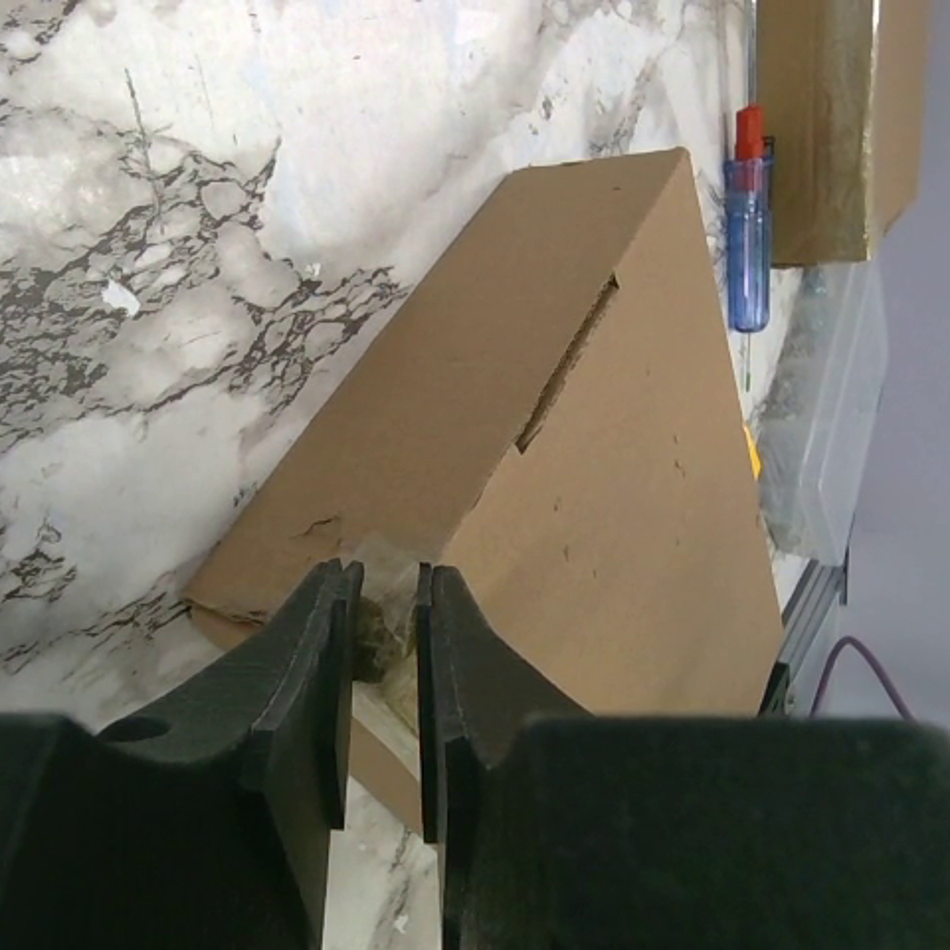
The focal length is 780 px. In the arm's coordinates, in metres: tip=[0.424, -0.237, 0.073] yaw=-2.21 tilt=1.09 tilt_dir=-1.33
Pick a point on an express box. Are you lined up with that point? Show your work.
Express box: at (574, 394)
Going straight down, the gripper lands at: (262, 557)
Gap right in the image ~ 0.063 m
Gap up in the image ~ 0.036 m
Image right, in the arm's axes = (cos(yaw), sin(yaw)) = (cos(-2.21), sin(-2.21)) = (-0.597, -0.803)
Image up, in the arm's axes = (-sin(yaw), cos(yaw)) = (0.803, -0.597)
Move = gap right * image right + gap up * image up = 0.063 * (-0.597, -0.803) + 0.036 * (0.803, -0.597) = (-0.009, -0.072) m
Goal = tip + move = (0.424, -0.237) + (-0.009, -0.072) = (0.415, -0.309) m
Distance to move = sqrt((-0.009)**2 + (-0.072)**2) = 0.073 m
Lined up (within 0.02 m)? 0.073 >= 0.02, so no
